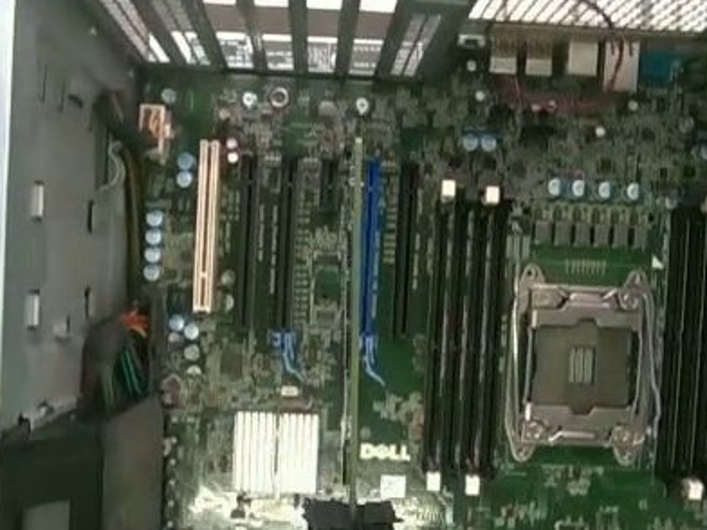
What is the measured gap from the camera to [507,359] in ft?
1.223

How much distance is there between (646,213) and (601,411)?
107 mm

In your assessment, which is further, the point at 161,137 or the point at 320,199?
the point at 320,199

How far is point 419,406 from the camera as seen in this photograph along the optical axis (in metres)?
0.372

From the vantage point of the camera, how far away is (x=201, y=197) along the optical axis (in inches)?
13.88

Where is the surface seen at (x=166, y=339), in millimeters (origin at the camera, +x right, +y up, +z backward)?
(-96, -39, -359)

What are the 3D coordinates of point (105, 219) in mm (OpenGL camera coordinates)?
(-116, 21, -328)

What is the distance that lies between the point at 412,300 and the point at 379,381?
4.6 centimetres

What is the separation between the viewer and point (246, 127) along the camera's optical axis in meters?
0.370

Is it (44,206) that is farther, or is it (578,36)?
(578,36)

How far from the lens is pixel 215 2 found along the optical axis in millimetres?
282

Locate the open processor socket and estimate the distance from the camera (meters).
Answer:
[579,366], 0.374 meters

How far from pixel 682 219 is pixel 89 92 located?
0.976 ft

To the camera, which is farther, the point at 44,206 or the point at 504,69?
the point at 504,69

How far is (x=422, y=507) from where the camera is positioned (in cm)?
37.0

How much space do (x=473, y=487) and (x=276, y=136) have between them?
20.5 centimetres

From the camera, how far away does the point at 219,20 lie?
300 millimetres

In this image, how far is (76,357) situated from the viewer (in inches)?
11.41
